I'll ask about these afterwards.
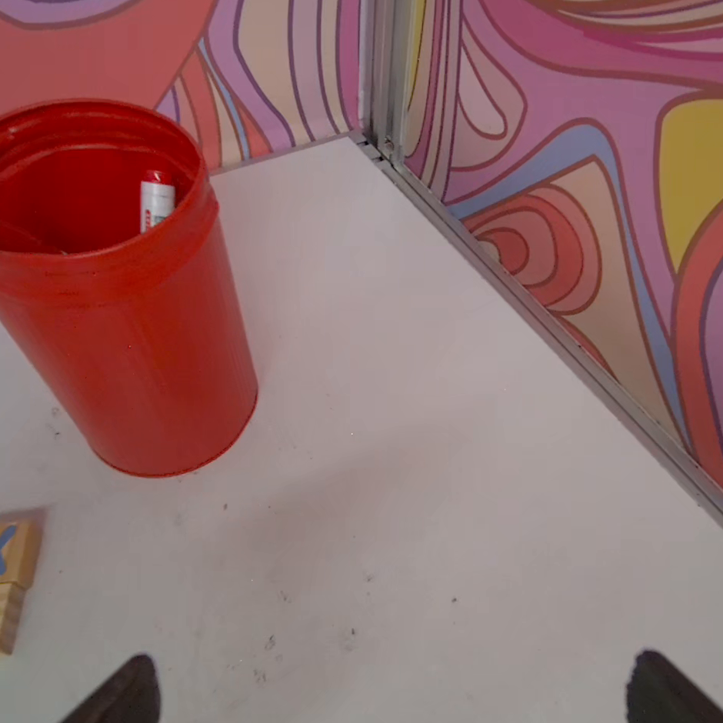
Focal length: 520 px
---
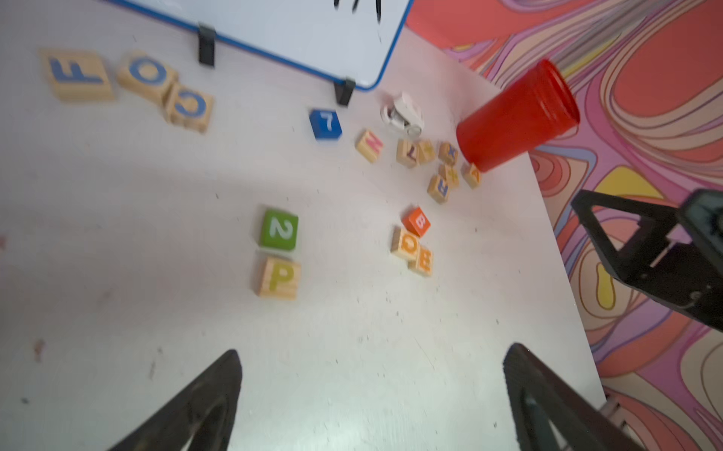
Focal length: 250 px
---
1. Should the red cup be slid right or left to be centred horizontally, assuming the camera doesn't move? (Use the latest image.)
left
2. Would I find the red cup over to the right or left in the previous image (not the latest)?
left
